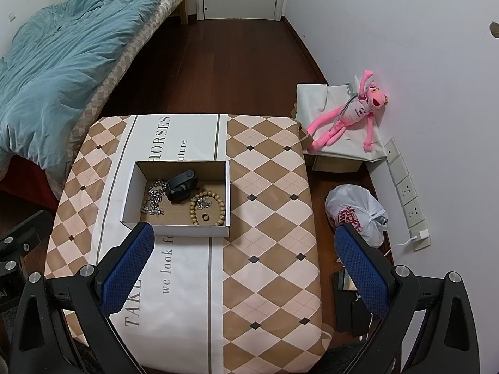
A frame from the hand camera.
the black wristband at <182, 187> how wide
~6 cm
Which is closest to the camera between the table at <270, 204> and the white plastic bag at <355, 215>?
the table
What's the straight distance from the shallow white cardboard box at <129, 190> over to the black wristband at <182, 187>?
~10 cm
